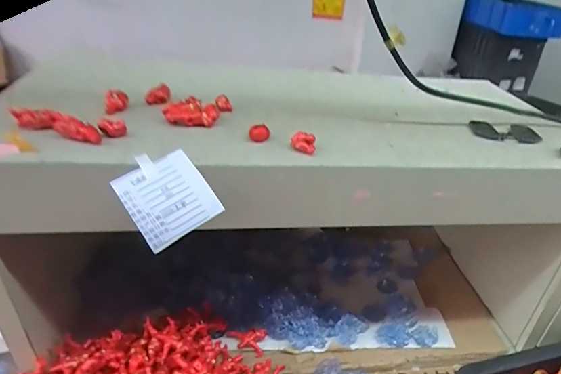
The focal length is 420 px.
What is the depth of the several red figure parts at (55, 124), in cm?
32.9
